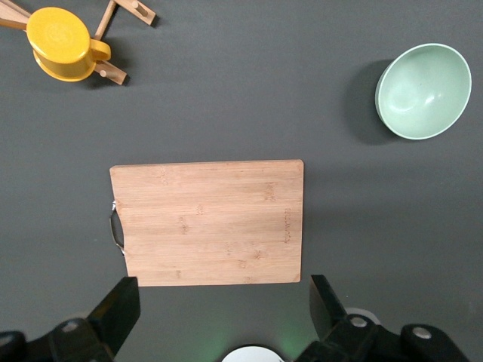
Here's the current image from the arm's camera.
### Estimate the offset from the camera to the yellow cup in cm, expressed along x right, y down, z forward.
(-22.1, -16.4, 36.0)

